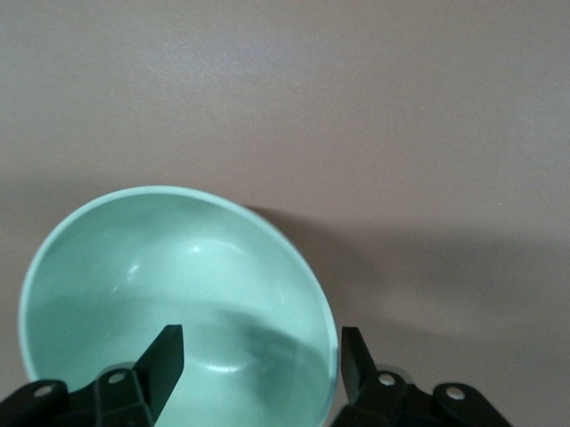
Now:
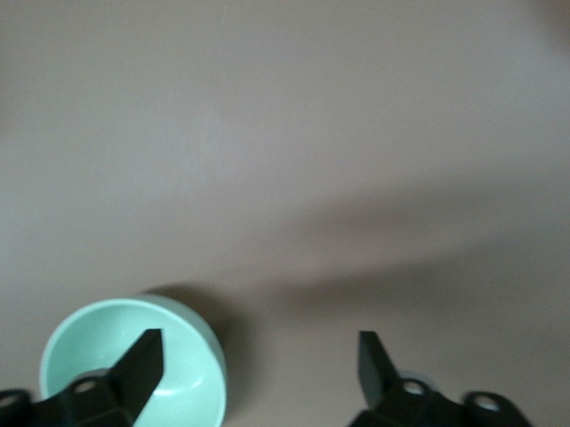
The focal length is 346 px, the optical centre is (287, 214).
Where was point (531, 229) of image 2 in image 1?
[125, 141]
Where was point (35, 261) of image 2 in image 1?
out of view
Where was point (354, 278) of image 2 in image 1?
out of view
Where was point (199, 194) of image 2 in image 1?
out of view
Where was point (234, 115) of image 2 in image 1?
out of view
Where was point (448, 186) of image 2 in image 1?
[37, 37]
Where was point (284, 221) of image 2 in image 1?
out of view
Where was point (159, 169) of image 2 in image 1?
out of view
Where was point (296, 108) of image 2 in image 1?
out of view
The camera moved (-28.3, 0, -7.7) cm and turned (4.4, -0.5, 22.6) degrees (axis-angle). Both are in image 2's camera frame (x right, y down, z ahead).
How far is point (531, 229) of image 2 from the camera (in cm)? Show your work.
Match in image 1: (125, 141)
Lens distortion: small
Without the rotation = (125, 141) rotated by (-4.4, 0.5, -22.6) degrees = (119, 234)
Disparity in x = 119 - 531 = -412 px
Pixels from centre = 119 - 287 = -168 px
Depth = (focal length * move right - pixels from centre * move ahead) / disparity = (346 * (-28.3) - (-168) * (-7.7)) / (-412) = (-9791.8 - 1293.6) / (-412) = -11085.4 / (-412) = 26.9 cm
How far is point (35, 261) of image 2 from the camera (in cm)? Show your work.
Match in image 1: out of view, so can't triangulate
Depth by eye ~ 30.1 cm
